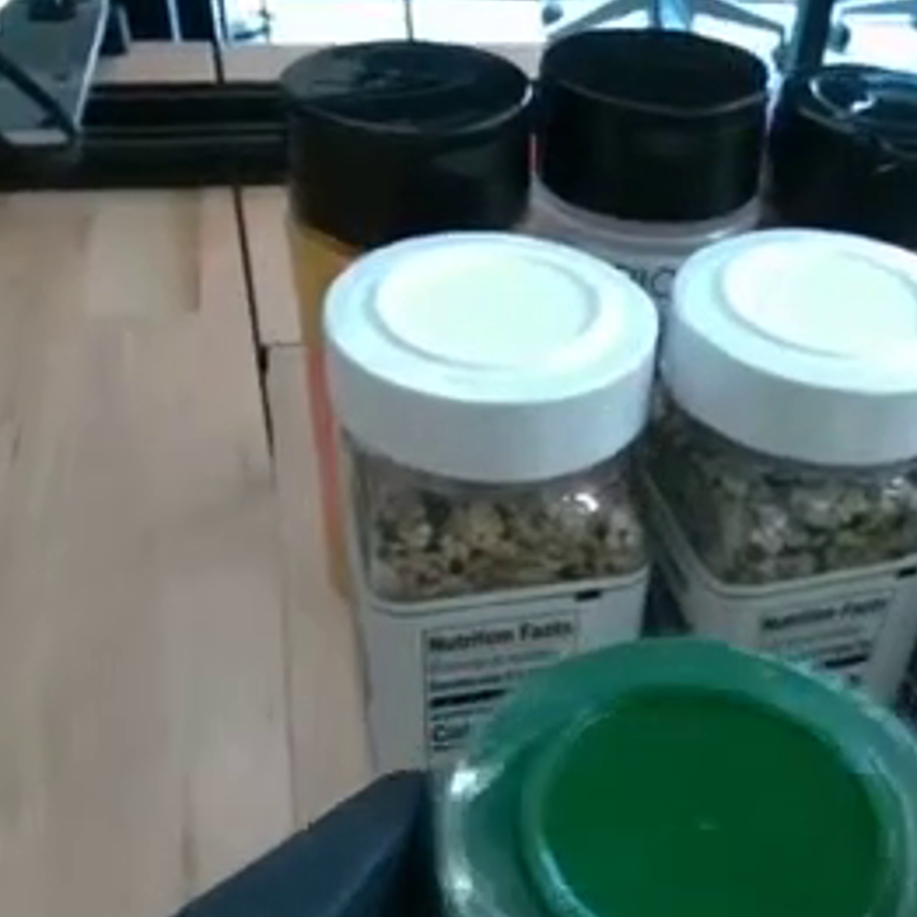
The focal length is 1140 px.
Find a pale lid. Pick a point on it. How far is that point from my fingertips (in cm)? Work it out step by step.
Where the fingertips would meet: pixel (691, 820), depth ≈ 10.9 cm
Pale lid: pixel (495, 334), depth ≈ 14.7 cm
Ahead = object depth - fingertip depth = 14.7 - 10.9 = 3.8 cm
Right of the fingertips ≈ -2.2 cm
Down from the fingertips ≈ -5.6 cm
Distance = √(ahead² + right² + down²) = √(3.8² + (-2.2)² + (-5.6)²) = 7.1 cm
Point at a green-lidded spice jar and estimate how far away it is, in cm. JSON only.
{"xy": [694, 813], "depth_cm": 9.1}
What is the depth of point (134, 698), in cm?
29.5
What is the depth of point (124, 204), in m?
0.489
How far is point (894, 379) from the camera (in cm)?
14.8
